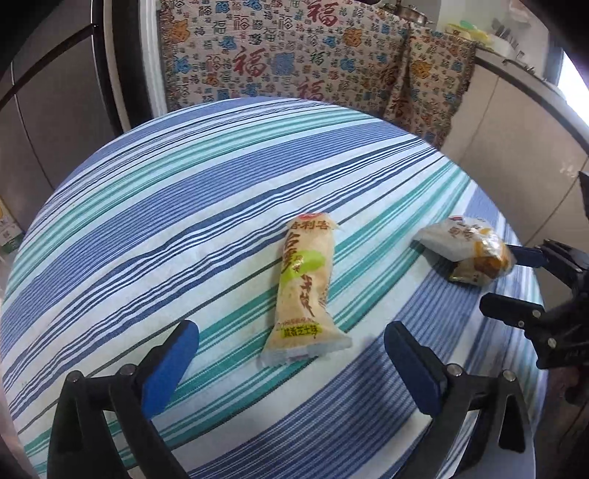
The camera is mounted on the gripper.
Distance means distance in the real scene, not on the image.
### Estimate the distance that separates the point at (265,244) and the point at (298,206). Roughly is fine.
Approx. 0.05 meters.

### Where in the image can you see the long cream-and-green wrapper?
(304,291)

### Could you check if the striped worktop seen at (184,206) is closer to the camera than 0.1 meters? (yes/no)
No.

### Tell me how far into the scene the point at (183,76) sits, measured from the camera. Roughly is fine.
Approx. 0.52 meters.

